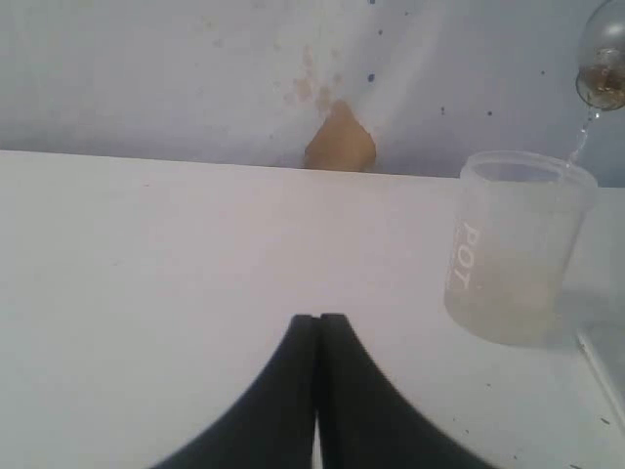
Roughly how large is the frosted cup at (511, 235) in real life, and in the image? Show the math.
Actual size ≈ 15.3 cm
Edge pixels: (478, 335), (538, 155)
Apparent size = √((538 − 478)² + (335 − 155)²) = 190 px
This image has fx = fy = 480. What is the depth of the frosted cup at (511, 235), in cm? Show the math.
Distance = focal length × actual size / apparent size = 480 × 15.3 / 190 = 38.7 cm
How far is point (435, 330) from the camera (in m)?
0.403
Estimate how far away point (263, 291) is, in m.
0.433
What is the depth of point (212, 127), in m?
0.682
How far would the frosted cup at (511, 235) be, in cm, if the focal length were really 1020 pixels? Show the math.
Distance = focal length × actual size / apparent size = 1020 × 15.3 / 190 = 82.1 cm
